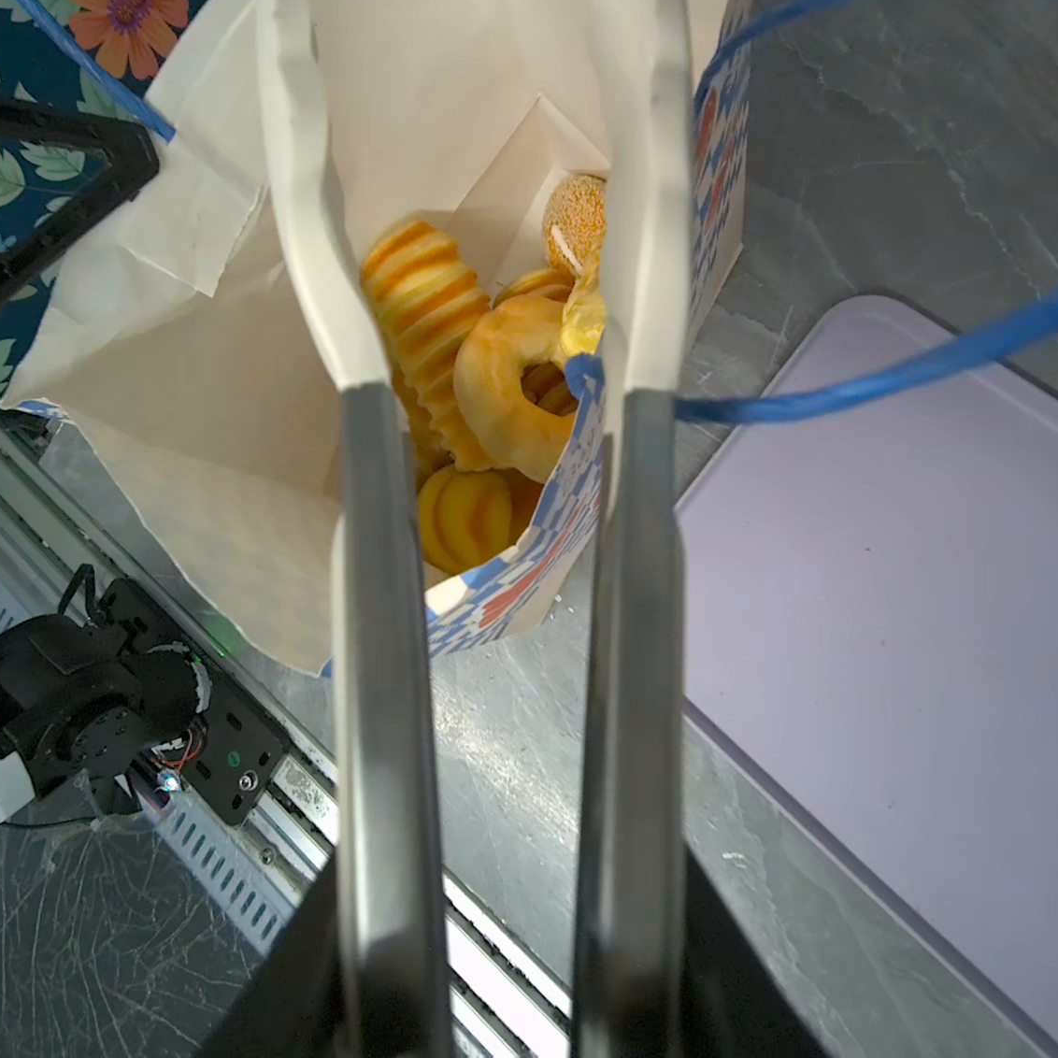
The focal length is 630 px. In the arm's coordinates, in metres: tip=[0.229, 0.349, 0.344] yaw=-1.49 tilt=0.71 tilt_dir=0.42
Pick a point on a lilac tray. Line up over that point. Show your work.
Lilac tray: pixel (1029, 674)
Going straight down, the gripper lands at: (500, 837)
Offset right in the picture: about 0.214 m
Offset up in the picture: about -0.002 m
Picture right, in the arm's axes = (cos(yaw), sin(yaw)) = (cos(-1.49), sin(-1.49)) = (0.081, -0.997)
Picture up, in the arm's axes = (-sin(yaw), cos(yaw)) = (0.997, 0.081)
Move = offset right * picture right + offset up * picture up = 0.214 * (0.081, -0.997) + (-0.002) * (0.997, 0.081) = (0.015, -0.214) m
Target = tip + move = (0.229, 0.349) + (0.015, -0.214) = (0.244, 0.135) m
Distance to move = sqrt(0.015^2 + (-0.214)^2) = 0.215 m
Lined up before the move (within 0.02 m)? 0.215 >= 0.02, so no
